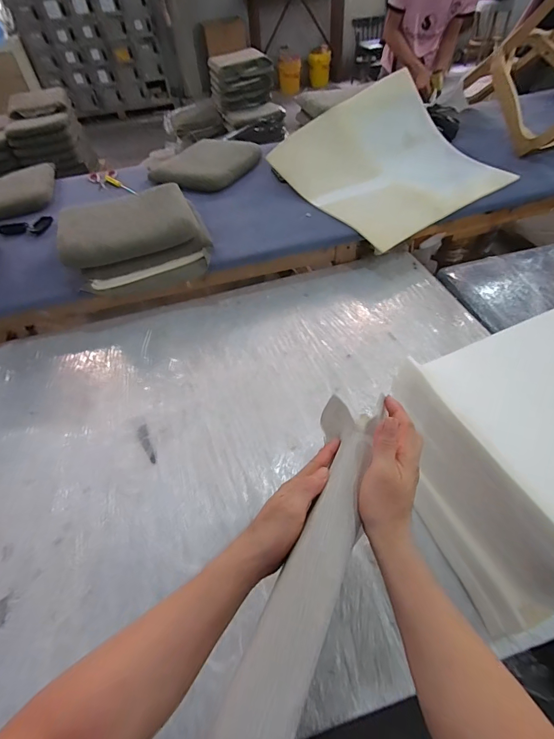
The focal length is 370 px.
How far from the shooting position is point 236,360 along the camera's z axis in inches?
45.60

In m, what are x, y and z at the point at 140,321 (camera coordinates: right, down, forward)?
(-0.490, -0.173, 1.331)

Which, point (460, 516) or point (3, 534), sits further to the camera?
point (3, 534)

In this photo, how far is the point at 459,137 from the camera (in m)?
1.796

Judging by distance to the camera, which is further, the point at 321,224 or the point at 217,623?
the point at 321,224

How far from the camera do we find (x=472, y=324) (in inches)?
44.89

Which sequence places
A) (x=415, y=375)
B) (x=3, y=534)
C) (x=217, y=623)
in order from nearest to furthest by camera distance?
(x=217, y=623)
(x=415, y=375)
(x=3, y=534)

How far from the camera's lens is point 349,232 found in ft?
4.536

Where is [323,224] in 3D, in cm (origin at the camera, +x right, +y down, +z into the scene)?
(17.6, -54.5, 139.5)

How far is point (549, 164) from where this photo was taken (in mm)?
1494

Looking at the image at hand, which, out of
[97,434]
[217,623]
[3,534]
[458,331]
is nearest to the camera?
[217,623]

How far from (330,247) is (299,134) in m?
0.566

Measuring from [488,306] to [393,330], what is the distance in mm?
328

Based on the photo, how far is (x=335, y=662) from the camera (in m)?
0.668

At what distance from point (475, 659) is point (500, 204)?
1.552 metres

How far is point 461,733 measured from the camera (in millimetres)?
304

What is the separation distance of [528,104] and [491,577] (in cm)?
252.6

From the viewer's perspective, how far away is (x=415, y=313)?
1.228 meters

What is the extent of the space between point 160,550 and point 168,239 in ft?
2.986

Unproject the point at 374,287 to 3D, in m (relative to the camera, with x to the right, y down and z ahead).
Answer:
(0.354, -0.297, 1.345)

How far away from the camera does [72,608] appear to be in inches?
29.96

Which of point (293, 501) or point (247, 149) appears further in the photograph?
point (247, 149)

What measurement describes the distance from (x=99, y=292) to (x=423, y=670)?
128.8 centimetres
